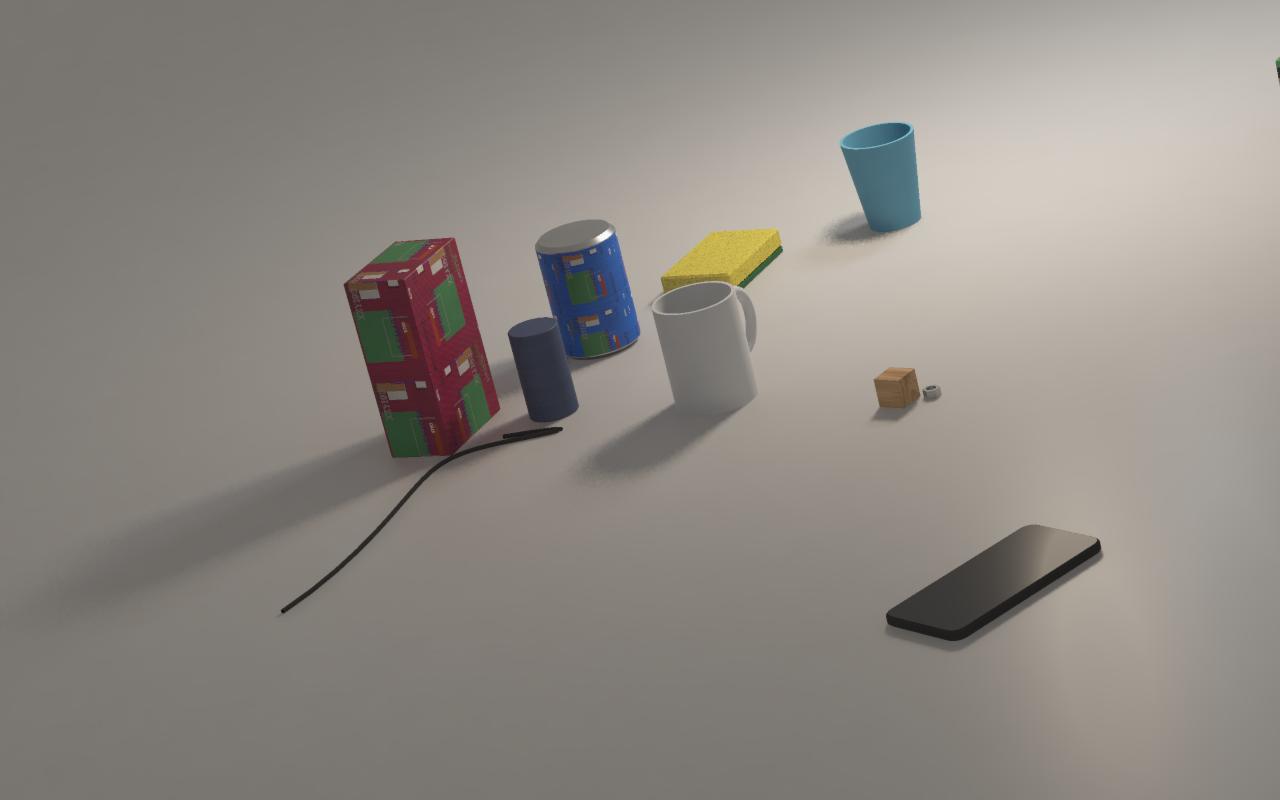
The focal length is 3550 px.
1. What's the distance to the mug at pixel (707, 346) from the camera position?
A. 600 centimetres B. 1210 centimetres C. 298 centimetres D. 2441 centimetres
C. 298 centimetres
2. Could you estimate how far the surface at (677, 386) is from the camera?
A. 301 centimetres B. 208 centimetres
A. 301 centimetres
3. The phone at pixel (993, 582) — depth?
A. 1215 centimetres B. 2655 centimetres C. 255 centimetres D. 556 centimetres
C. 255 centimetres
